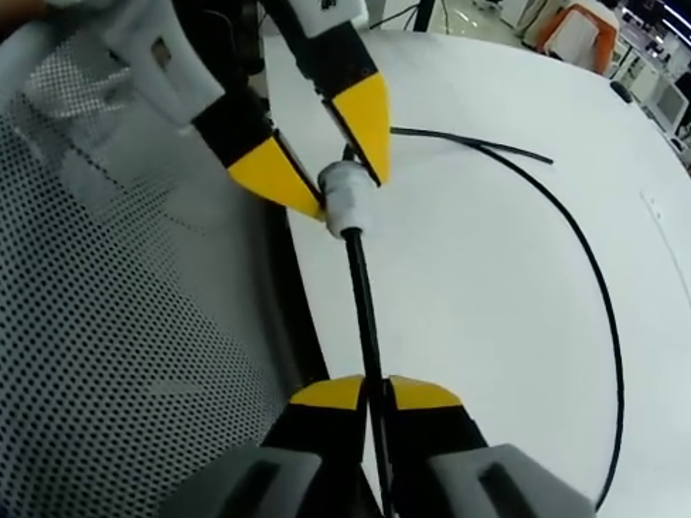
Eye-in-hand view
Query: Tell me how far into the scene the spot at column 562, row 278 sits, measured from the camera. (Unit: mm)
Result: 240
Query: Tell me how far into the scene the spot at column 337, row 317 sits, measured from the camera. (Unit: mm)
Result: 214
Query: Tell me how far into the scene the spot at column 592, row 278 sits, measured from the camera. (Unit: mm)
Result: 243
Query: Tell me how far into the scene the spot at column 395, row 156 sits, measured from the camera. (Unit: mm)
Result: 287
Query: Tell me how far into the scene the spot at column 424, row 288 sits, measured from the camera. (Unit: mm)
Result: 229
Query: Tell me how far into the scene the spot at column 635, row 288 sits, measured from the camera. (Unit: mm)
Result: 240
